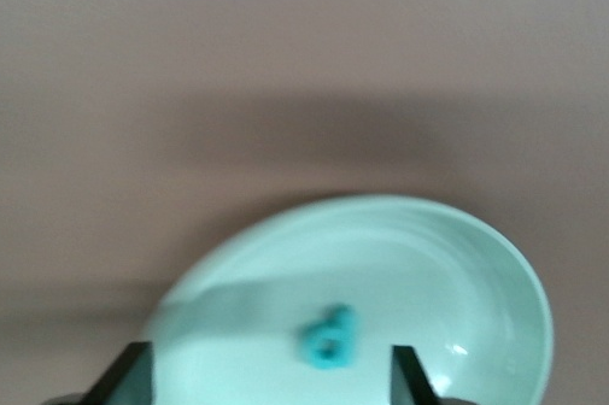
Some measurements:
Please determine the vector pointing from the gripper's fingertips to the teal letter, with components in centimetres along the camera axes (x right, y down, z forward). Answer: (2.3, 1.2, 5.9)
